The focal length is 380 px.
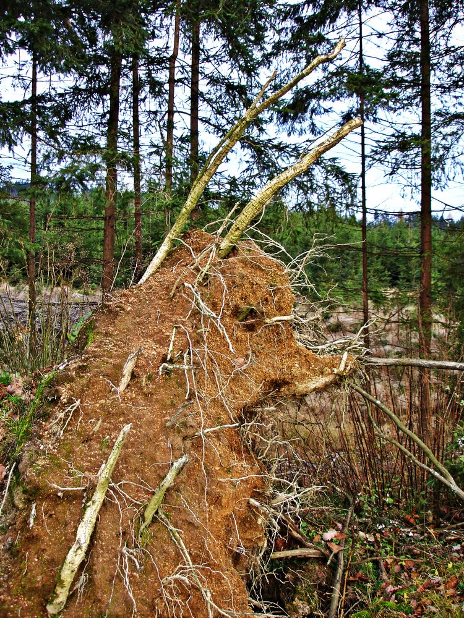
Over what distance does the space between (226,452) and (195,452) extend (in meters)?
0.33

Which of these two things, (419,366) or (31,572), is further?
(419,366)

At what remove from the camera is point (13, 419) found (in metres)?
3.26

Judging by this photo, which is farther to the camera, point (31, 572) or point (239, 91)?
point (239, 91)

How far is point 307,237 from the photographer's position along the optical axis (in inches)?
446

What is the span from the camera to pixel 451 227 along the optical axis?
7742 mm

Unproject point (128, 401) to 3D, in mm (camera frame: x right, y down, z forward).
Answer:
(-716, 639, 2652)

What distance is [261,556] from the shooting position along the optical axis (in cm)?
297

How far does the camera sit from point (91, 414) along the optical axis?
2537 mm

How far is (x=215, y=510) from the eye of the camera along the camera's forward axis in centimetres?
258

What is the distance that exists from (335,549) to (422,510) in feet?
6.65

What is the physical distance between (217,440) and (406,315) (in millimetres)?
5845

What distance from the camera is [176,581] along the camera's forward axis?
7.14ft

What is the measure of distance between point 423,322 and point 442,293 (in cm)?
92

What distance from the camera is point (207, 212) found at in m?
7.53

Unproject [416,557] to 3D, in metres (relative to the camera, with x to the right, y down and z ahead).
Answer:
(2.05, 2.77, 4.27)

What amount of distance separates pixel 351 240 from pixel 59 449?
1197cm

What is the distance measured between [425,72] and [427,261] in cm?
369

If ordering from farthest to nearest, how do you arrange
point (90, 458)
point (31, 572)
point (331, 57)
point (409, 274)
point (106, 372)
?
point (409, 274)
point (331, 57)
point (106, 372)
point (90, 458)
point (31, 572)

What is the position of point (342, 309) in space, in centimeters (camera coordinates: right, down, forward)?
(269, 1, 936)

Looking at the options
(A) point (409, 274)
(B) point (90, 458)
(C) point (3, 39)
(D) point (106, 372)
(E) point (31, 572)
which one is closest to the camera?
(E) point (31, 572)

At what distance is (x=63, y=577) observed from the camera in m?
1.88

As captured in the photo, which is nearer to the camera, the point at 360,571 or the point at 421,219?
the point at 360,571
